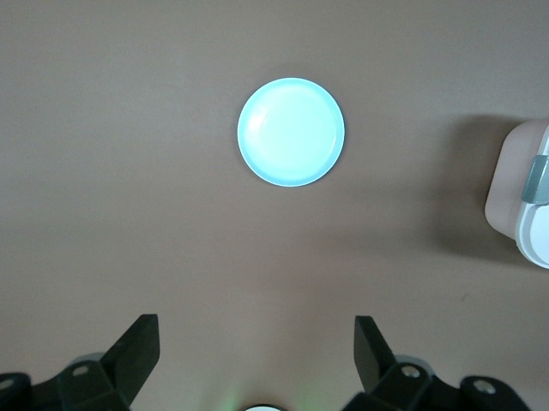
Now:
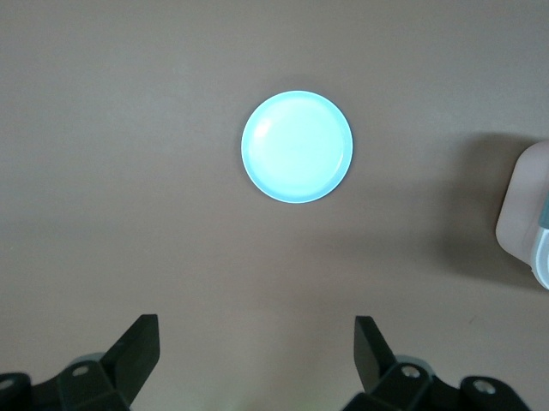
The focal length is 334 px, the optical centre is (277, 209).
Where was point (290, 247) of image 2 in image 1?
[287, 229]
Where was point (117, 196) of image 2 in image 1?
[119, 184]
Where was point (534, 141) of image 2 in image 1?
[521, 121]
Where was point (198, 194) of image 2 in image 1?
[197, 181]
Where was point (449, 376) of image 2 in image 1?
[443, 352]
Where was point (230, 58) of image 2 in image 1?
[225, 48]
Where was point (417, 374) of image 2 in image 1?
on the gripper
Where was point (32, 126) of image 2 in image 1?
[36, 118]
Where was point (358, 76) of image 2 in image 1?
[349, 62]
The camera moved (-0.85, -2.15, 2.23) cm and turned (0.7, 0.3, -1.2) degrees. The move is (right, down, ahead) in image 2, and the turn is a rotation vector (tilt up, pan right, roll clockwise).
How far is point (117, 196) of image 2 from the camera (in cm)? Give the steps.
Match in image 1: (119, 184)
Lens distortion: small
With the camera's turn undone = (119, 184) rotated by (-0.7, -0.3, 1.2) degrees = (118, 185)
Parallax in y = 185 - 196 = -11 px
Pixels from centre = 185 - 209 = -24 px
Depth = (focal length * move down - pixels from centre * move ahead) / parallax = (334 * (-2.15) - (-24) * 2.23) / (-11) = (-718.1 - (-53.52)) / (-11) = -664.58 / (-11) = 60.4 cm
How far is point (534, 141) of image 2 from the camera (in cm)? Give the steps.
Match in image 1: (521, 121)
Lens distortion: small
With the camera's turn undone = (521, 121) rotated by (-0.7, -0.3, 1.2) degrees = (519, 131)
Parallax in x = 519 - 534 = -15 px
Pixels from centre = 519 - 277 = 242 px
Depth = (focal length * move right - pixels from centre * move ahead) / parallax = (334 * (-0.85) - 242 * 2.23) / (-15) = (-283.9 - 539.66) / (-15) = -823.56 / (-15) = 54.9 cm
